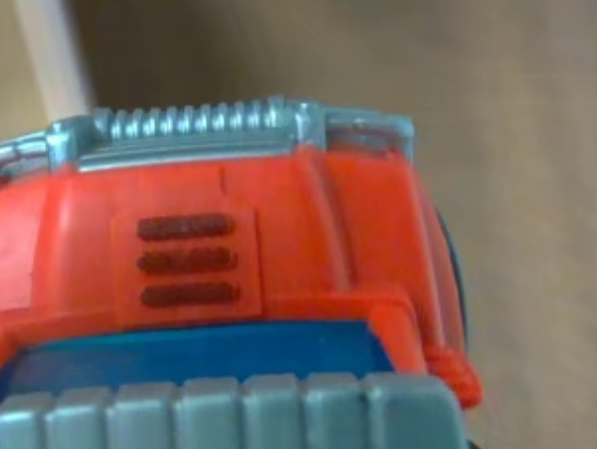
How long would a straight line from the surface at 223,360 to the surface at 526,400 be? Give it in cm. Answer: 28.0 cm
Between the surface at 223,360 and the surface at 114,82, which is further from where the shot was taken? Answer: the surface at 114,82
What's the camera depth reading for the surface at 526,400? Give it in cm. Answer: 31.8 cm
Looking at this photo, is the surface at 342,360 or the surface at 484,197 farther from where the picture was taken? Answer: the surface at 484,197
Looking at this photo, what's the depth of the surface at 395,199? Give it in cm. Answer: 8.5 cm
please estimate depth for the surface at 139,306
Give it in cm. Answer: 7.4 cm
